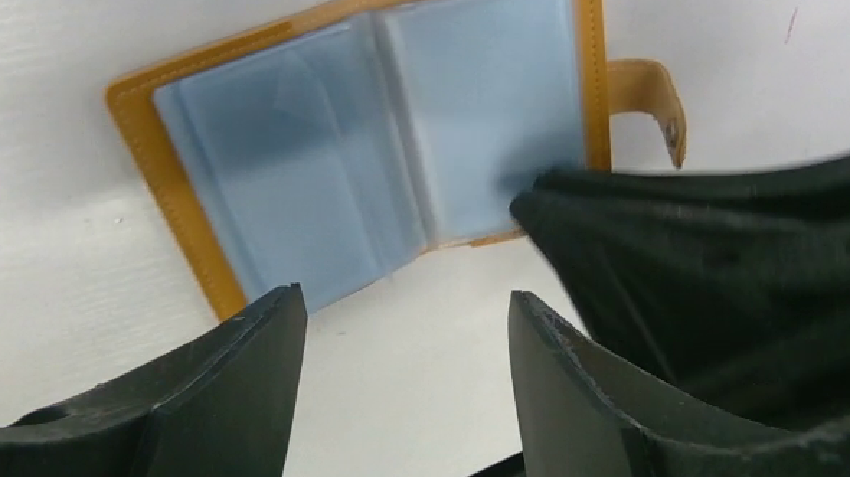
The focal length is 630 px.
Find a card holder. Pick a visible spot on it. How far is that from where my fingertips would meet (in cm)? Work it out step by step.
Where the fingertips would meet: at (407, 300), depth ≈ 14.9 cm
Card holder: at (340, 137), depth ≈ 20.6 cm
Ahead = object depth - fingertip depth = 20.6 - 14.9 = 5.7 cm
Right of the fingertips ≈ -2.4 cm
Down from the fingertips ≈ -4.7 cm
Total distance = √(ahead² + right² + down²) = √(5.7² + (-2.4)² + (-4.7)²) = 7.8 cm
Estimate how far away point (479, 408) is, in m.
0.316
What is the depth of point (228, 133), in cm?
19.0
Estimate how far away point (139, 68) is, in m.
0.178
